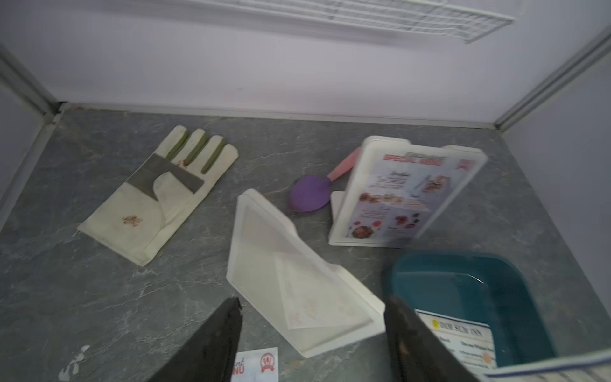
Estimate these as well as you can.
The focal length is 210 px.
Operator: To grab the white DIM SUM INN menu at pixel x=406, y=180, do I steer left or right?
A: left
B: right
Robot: B
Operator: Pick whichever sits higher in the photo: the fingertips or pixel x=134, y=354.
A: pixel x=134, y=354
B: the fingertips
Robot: B
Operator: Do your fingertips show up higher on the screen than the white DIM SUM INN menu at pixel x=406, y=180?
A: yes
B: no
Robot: B
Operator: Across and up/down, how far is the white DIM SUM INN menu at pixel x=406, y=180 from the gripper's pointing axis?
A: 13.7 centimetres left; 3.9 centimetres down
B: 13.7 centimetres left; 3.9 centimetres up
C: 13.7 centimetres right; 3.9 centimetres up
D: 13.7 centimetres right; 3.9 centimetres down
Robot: D
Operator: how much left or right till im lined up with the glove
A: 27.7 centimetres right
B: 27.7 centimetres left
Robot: B
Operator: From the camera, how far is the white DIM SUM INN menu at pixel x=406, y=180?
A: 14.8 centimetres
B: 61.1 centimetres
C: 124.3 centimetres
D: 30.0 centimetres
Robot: D
